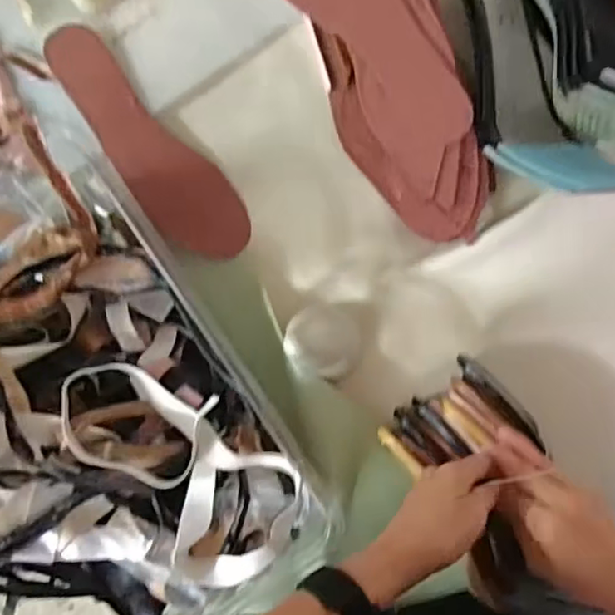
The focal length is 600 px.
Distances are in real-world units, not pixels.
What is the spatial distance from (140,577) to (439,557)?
0.26 meters

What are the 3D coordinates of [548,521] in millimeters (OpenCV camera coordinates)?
(163, 145, 376)

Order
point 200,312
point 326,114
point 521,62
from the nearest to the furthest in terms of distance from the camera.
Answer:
point 200,312 → point 521,62 → point 326,114

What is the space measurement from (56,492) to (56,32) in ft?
1.28

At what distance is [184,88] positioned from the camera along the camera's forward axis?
0.58m

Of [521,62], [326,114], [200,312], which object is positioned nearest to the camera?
[200,312]

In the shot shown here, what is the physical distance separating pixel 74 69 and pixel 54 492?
35.9cm

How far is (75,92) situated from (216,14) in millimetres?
139

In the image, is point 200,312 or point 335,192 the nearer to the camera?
point 200,312

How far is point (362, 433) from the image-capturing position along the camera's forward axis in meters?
0.52

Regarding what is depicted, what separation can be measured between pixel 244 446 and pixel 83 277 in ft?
0.58

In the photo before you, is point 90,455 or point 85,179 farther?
point 85,179

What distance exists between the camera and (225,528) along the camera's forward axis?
0.48 meters

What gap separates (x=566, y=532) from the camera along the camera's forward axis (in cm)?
36.8

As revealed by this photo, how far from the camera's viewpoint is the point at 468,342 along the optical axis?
1.734 ft

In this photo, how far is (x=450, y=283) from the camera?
527mm

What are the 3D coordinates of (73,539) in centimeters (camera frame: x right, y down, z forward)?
(-18.0, 18.4, 48.1)

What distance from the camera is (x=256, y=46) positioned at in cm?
56.9

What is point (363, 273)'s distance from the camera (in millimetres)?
544

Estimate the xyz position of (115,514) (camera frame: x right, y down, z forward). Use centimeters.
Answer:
(-15.3, 17.0, 49.6)

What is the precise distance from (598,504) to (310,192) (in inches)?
14.03

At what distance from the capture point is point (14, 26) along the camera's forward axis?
602 mm
